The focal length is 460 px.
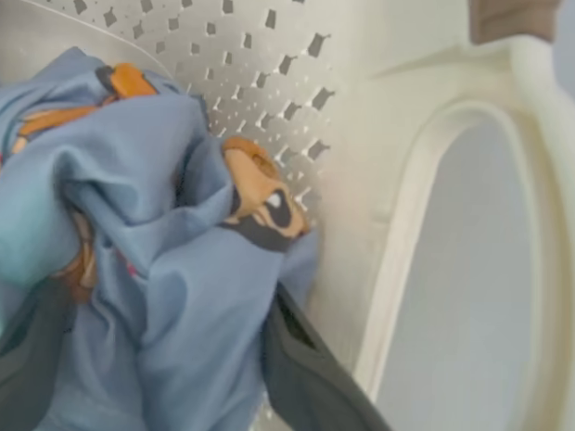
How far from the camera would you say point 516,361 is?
28.1 centimetres

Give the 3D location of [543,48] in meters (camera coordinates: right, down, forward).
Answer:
(0.035, -0.023, 0.073)

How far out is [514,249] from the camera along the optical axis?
0.906ft

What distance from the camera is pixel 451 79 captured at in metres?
0.084

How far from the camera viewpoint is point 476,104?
0.261 feet

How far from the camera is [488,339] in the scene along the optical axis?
27.2 cm

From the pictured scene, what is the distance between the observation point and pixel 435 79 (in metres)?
0.086

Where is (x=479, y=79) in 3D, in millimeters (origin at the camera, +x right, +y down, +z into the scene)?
(29, -21, 80)

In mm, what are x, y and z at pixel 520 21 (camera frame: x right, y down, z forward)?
(32, -27, 73)

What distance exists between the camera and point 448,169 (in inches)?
10.11

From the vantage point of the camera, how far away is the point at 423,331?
25.5 centimetres

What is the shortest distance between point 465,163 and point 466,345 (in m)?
0.094

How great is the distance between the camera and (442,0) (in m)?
0.081
